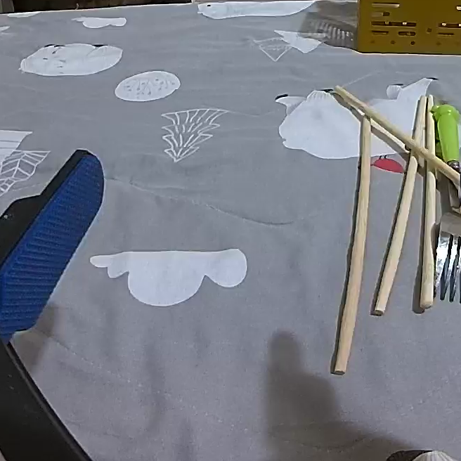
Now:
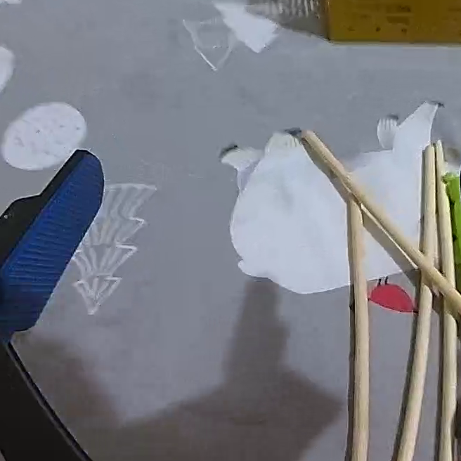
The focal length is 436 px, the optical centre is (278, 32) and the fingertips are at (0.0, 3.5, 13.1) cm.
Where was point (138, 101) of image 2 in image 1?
[217, 72]
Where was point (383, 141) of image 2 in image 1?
[390, 95]
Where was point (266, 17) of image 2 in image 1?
[313, 38]
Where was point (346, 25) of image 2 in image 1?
[369, 39]
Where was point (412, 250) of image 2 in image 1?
[406, 138]
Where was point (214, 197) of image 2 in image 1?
[269, 116]
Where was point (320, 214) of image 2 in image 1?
[342, 126]
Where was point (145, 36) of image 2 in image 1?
[223, 43]
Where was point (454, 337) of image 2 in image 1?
[434, 184]
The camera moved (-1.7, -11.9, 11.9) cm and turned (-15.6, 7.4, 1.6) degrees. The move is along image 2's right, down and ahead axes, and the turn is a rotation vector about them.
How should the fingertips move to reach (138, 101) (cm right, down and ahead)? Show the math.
Match in image 1: (217, 72)
Lens distortion: small
Corrected for the turn = (217, 72) rotated by (15.6, -7.4, -1.6) degrees = (156, -46)
Disparity in y = -46 - 101 = -147 px
Pixels from centre = -46 - 32 = -78 px
Depth = (focal length * move down - pixels from centre * move ahead) / disparity = (436 * (-11.9) - (-78) * 11.9) / (-147) = (-5188.4 - (-928.2)) / (-147) = -4260.2 / (-147) = 29.0 cm
Right of the camera ~ -9.7 cm
Down from the camera ~ 4.8 cm
From the fingertips = (right, down, depth) - fingertips = (-9.7, 4.8, 29.0) - (0.0, 3.5, 13.1) = (-9.7, 1.3, 15.9) cm
Between the fingers? no
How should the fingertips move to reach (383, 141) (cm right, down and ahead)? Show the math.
Match in image 1: (390, 95)
Lens distortion: small
Corrected for the turn = (390, 95) rotated by (15.6, -7.4, -1.6) degrees = (331, -27)
Disparity in y = -27 - 141 = -168 px
Pixels from centre = -27 - 32 = -59 px
Depth = (focal length * move down - pixels from centre * move ahead) / disparity = (436 * (-11.9) - (-59) * 11.9) / (-168) = (-5188.4 - (-702.1)) / (-168) = -4486.3 / (-168) = 26.7 cm
Right of the camera ~ 6.7 cm
Down from the camera ~ 7.0 cm
From the fingertips = (right, down, depth) - fingertips = (6.7, 7.0, 26.7) - (0.0, 3.5, 13.1) = (6.7, 3.5, 13.6) cm
Between the fingers? no
